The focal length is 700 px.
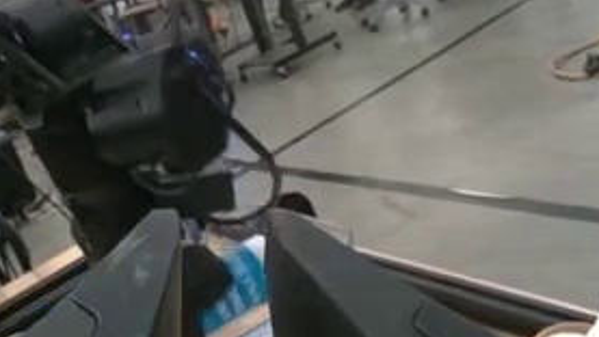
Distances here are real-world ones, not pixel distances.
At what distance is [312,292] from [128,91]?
34.0cm

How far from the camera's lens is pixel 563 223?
93.16 inches

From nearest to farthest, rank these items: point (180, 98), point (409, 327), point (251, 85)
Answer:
point (409, 327), point (180, 98), point (251, 85)

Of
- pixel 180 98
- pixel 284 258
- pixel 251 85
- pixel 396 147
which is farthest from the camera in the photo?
pixel 251 85

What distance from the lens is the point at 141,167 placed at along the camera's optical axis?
0.444m

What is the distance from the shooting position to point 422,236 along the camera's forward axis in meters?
2.546

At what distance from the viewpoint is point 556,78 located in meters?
3.418

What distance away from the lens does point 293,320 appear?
0.094 m

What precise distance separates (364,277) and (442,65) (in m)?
4.133

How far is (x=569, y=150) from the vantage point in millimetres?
2792

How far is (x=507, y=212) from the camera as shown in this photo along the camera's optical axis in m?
2.524

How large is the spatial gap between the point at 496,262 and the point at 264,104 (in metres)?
2.437

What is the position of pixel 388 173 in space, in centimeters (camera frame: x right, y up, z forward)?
(35.0, -1.7, 305.5)

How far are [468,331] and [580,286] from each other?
212.9 cm

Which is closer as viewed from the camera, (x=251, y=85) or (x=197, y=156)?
(x=197, y=156)

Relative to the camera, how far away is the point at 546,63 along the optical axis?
3634 mm

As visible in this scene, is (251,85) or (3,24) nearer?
(3,24)

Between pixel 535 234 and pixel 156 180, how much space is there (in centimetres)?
206.2

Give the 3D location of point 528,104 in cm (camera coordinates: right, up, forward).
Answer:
(96.2, 28.3, 327.2)

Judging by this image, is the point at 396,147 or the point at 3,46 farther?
the point at 396,147

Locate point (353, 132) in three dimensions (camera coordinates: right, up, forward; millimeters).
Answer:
(252, 181, 3615)

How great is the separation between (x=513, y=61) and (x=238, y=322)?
351.9cm

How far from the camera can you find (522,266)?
222.1 centimetres
